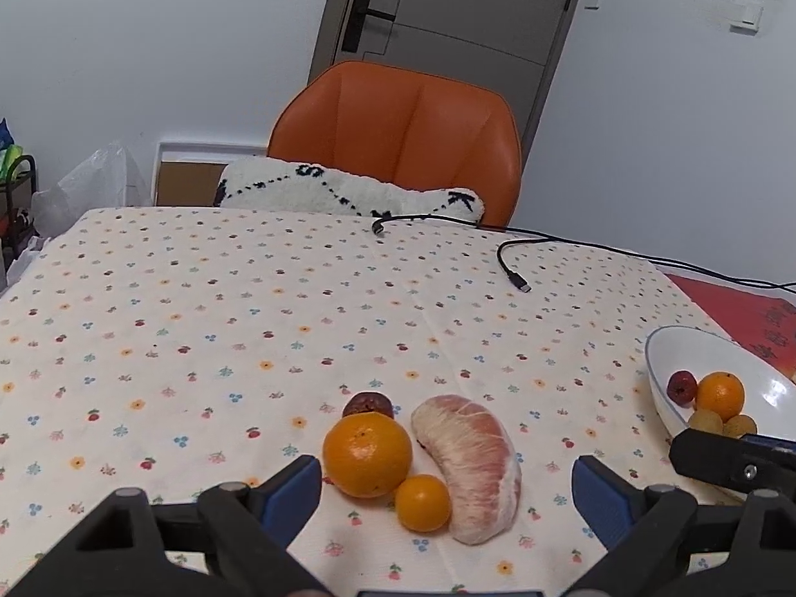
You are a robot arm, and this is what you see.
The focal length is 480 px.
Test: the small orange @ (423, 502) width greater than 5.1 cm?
no
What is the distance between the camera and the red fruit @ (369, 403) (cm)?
~23.2 cm
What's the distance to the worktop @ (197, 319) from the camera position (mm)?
~281 mm
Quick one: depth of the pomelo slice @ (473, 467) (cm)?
~22.2 cm
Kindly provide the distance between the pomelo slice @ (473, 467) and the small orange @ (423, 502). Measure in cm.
~3.6 cm
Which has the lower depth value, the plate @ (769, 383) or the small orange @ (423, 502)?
the small orange
